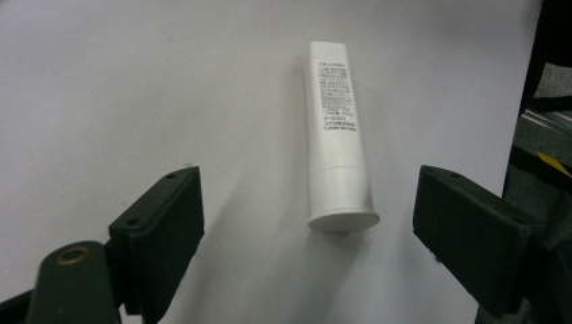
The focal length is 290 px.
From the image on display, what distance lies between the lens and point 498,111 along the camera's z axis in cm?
16.6

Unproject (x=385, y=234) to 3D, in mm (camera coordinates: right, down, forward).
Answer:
(43, 31, 125)

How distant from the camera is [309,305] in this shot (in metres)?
0.11

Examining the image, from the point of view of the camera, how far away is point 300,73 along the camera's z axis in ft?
0.52

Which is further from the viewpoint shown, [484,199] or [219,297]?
[219,297]

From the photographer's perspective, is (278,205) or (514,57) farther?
(514,57)

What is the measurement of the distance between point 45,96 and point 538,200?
364mm

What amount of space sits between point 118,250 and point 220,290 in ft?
0.18

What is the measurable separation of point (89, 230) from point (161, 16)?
121 mm

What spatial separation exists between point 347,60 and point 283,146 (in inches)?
2.00

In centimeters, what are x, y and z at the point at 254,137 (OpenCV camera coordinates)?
(-1.5, -1.2, 13.8)

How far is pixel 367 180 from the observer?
111 mm

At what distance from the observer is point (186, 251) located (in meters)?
0.08

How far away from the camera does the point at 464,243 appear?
77 mm

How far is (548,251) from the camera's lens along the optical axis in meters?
0.06

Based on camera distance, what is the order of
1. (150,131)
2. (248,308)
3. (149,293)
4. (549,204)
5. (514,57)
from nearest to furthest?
(149,293) → (248,308) → (150,131) → (514,57) → (549,204)

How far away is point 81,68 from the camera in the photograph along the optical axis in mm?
143

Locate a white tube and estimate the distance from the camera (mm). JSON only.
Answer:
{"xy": [335, 135], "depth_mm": 116}
